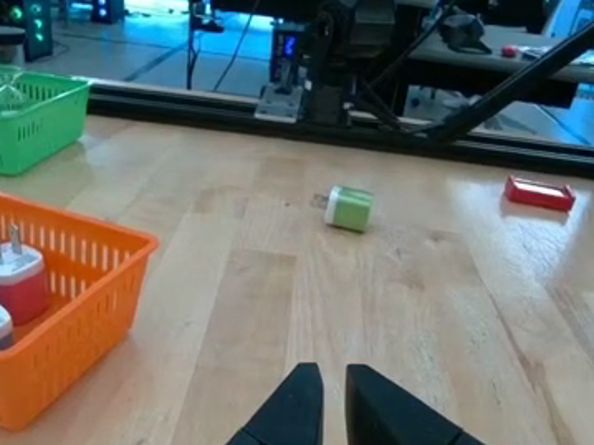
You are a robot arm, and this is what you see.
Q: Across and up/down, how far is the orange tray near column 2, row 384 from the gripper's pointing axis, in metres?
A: left 0.120 and down 0.051
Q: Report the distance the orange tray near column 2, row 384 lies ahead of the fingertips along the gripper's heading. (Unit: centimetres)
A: 8.7
